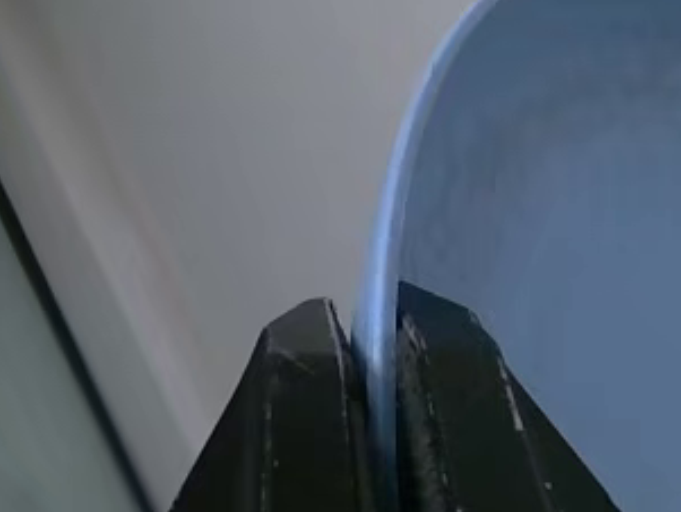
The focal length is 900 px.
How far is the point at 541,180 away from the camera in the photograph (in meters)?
0.140

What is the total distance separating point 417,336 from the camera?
0.257 feet

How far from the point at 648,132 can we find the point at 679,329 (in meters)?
0.035

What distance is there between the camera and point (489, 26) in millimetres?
125

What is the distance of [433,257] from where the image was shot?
0.117 metres

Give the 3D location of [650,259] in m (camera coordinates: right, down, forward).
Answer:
(0.052, 0.001, 0.154)

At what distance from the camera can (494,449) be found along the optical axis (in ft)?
0.226

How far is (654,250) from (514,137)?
0.038m

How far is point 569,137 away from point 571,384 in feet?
0.129

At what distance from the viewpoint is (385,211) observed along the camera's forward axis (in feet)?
0.303

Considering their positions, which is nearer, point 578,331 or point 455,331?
point 455,331

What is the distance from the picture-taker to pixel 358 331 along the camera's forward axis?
0.270ft

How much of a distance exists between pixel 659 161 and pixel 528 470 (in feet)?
0.351

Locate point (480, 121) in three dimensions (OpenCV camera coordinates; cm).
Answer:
(2.0, -1.9, 12.9)

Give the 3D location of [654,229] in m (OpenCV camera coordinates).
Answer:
(0.053, -0.004, 0.157)

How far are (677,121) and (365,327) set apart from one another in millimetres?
106

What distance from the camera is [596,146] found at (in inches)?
5.92

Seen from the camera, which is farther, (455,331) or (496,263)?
(496,263)

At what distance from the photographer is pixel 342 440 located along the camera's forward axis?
0.225 feet
